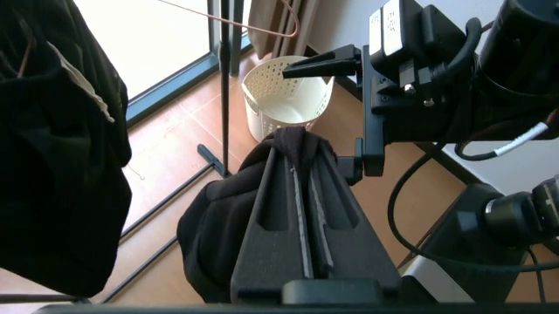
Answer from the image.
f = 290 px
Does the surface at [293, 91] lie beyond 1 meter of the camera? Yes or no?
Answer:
Yes
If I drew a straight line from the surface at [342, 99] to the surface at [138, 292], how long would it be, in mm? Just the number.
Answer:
1472
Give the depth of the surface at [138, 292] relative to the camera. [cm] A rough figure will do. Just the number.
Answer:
116
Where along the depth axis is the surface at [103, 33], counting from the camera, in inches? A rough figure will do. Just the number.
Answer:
47
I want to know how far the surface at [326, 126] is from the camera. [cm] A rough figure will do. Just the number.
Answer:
166
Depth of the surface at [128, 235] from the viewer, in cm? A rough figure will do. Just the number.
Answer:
125
